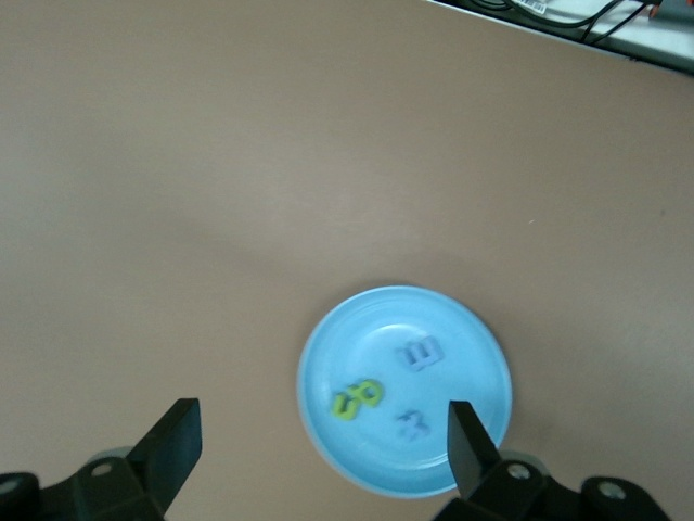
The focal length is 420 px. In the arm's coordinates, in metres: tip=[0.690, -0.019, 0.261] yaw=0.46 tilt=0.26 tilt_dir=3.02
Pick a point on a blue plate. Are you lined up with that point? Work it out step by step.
Blue plate: pixel (398, 352)
Spot straight below the gripper: (397, 340)
Gap right in the image ~ 0.001 m
Gap up in the image ~ -0.012 m
Image right, in the arm's axes = (cos(yaw), sin(yaw)) = (cos(0.46), sin(0.46)) = (0.896, 0.444)
Image up, in the arm's axes = (-sin(yaw), cos(yaw)) = (-0.444, 0.896)
Move = gap right * image right + gap up * image up = 0.001 * (0.896, 0.444) + (-0.012) * (-0.444, 0.896) = (0.006, -0.010) m
Target = tip + move = (0.690, -0.019) + (0.006, -0.010) = (0.696, -0.029) m
Length of the move = sqrt(0.006**2 + (-0.010)**2) = 0.012 m
Lined up (within 0.02 m)? 0.012 < 0.02, so yes
